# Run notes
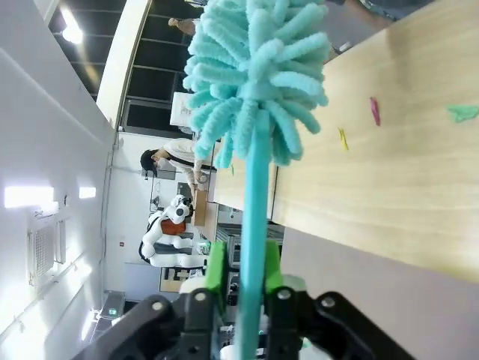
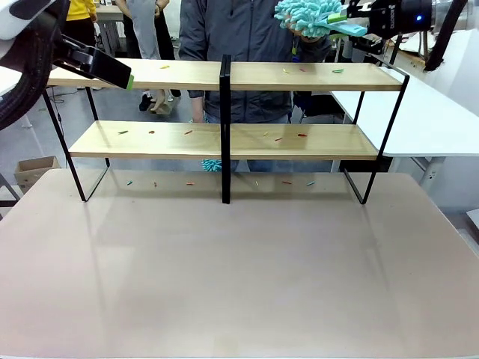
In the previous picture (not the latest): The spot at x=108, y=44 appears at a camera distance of 491 cm.
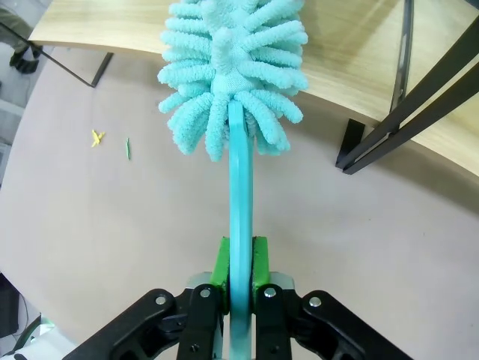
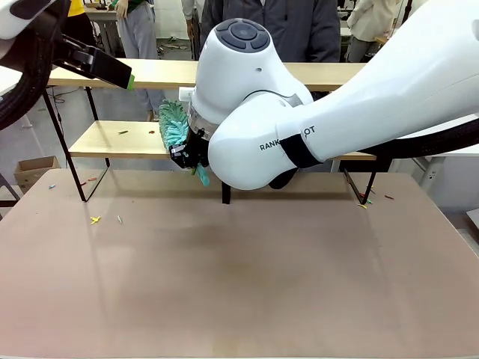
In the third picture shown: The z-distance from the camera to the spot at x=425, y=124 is 12 cm.
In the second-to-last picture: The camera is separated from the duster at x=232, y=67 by 11 cm.
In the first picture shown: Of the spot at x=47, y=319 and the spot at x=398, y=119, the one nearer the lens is the spot at x=398, y=119.
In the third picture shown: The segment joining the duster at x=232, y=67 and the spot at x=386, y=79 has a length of 13 cm.
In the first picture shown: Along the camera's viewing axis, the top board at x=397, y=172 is 18 cm out.
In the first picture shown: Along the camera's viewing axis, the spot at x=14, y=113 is 160 cm out.
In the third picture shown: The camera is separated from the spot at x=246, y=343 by 12 cm.
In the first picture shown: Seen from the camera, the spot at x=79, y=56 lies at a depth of 474 cm.
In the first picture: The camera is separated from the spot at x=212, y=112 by 12 cm.
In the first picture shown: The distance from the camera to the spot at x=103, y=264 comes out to 530 cm.
